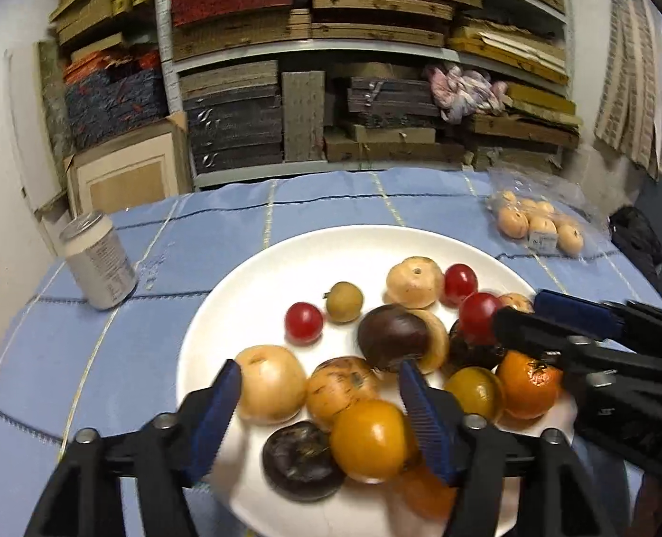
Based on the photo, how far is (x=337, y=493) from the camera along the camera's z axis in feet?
0.378

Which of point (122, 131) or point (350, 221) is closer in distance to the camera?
point (350, 221)

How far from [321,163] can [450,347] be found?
3.693ft

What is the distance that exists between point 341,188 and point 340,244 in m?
0.182

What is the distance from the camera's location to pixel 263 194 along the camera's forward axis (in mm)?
408

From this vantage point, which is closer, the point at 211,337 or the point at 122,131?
the point at 211,337

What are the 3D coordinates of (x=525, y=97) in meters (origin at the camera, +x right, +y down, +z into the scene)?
(0.881, -0.793, 0.934)

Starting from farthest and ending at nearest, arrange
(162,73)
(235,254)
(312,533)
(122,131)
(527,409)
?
1. (122,131)
2. (162,73)
3. (235,254)
4. (527,409)
5. (312,533)

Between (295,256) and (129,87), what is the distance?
1307 millimetres

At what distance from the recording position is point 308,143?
114.2 centimetres

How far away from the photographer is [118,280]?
233 mm

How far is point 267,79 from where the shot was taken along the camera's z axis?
0.947 meters

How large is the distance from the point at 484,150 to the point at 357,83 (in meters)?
0.611

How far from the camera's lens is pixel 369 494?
0.376 ft

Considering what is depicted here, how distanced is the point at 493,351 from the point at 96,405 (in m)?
0.279

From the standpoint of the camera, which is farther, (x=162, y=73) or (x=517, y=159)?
(x=517, y=159)

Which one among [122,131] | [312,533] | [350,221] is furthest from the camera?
[122,131]

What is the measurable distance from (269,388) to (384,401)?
0.057m

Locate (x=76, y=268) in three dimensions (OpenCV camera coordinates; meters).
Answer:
(-0.239, -0.005, 0.197)

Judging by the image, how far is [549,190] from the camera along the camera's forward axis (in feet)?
0.983

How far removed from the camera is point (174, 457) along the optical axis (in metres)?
0.057

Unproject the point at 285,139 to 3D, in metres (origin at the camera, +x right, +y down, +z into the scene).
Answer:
(-0.184, -0.538, 1.116)

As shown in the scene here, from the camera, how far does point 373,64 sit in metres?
0.969
